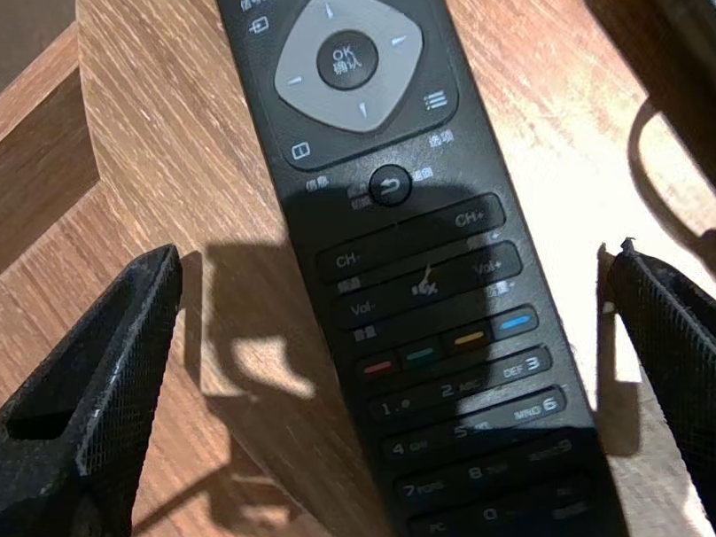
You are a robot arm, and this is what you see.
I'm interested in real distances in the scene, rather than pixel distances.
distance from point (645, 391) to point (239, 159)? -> My estimate is 0.106 metres.
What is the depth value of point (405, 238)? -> Depth: 0.118 metres.
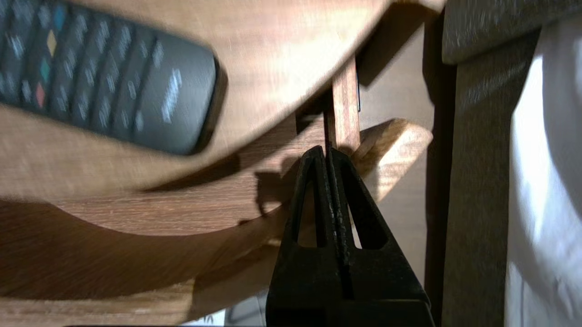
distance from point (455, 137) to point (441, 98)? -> My estimate is 0.155 metres.
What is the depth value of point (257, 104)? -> Depth: 0.119 metres.
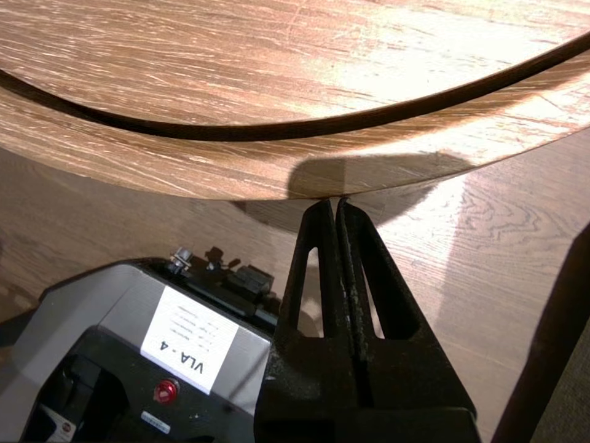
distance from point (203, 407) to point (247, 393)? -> My estimate is 0.060 metres.
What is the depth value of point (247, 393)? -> Depth: 0.454 metres.
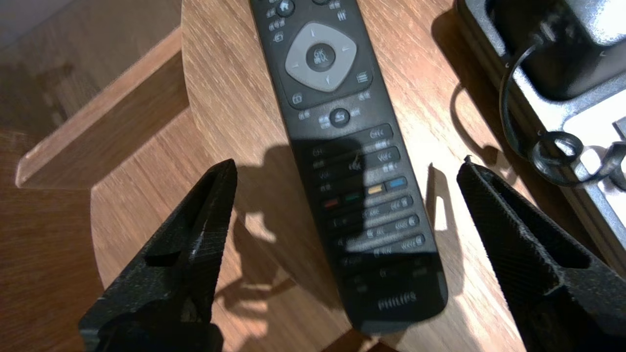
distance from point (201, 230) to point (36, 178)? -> My estimate is 0.213 metres.
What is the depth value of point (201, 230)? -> Depth: 0.081 metres.
